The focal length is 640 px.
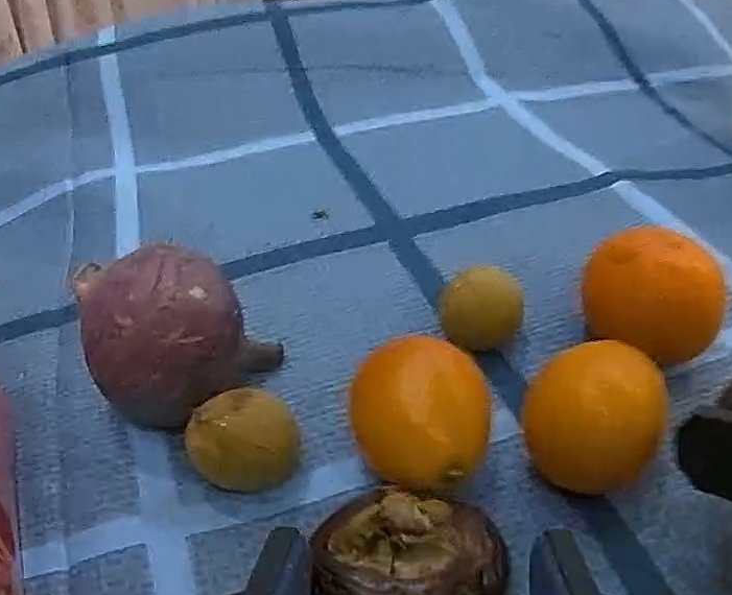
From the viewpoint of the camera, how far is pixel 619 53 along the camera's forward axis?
0.380 metres

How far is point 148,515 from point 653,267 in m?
0.155

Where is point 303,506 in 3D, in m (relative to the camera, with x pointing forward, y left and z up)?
(0.153, 0.016, -0.052)

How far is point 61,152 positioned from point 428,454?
28.1cm

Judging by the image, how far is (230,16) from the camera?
361mm

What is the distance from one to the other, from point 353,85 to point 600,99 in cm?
14.4

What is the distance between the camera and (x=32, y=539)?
0.150 m

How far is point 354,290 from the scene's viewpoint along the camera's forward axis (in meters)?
0.223

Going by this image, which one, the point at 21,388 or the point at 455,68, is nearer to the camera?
the point at 21,388

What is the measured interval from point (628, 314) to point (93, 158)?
273 mm

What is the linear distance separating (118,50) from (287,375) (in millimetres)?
260

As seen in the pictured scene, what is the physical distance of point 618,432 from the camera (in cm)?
13.6

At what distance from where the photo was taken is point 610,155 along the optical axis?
11.70 inches

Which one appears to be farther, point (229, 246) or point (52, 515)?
point (229, 246)

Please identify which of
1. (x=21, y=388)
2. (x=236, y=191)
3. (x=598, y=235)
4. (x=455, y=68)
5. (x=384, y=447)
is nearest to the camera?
(x=384, y=447)

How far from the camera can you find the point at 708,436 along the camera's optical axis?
112 millimetres

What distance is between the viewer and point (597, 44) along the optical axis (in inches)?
15.00

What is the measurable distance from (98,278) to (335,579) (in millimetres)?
101

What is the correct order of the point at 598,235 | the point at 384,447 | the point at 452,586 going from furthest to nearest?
the point at 598,235, the point at 384,447, the point at 452,586

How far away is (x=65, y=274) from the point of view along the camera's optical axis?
0.248 meters

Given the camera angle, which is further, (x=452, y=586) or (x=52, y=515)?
(x=52, y=515)

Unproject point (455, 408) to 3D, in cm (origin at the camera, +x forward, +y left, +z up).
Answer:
(14.3, -2.0, -2.5)

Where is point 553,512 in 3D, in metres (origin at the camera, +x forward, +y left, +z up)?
(0.147, -0.046, -0.052)
